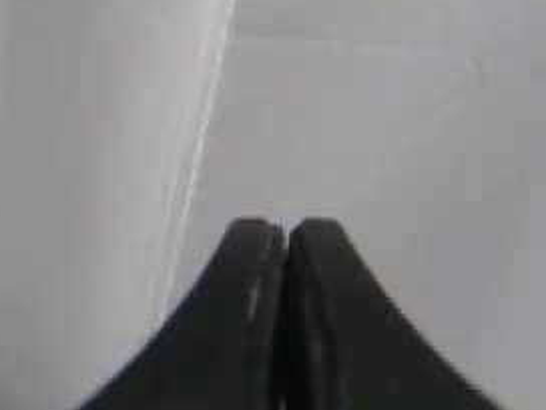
Depth to the spot at pixel [111, 362], please. I need it in m. Format: JSON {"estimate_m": 0.802}
Depth to the spot at pixel [356, 408], please. I need it in m. Format: JSON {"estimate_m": 0.076}
Depth to the spot at pixel [274, 133], please. I need it in m. Format: JSON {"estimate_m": 0.748}
Depth to the spot at pixel [203, 284], please. I need it in m. Format: JSON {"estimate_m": 0.097}
Depth to the spot at pixel [360, 274], please. I need it in m. Format: JSON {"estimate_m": 0.100}
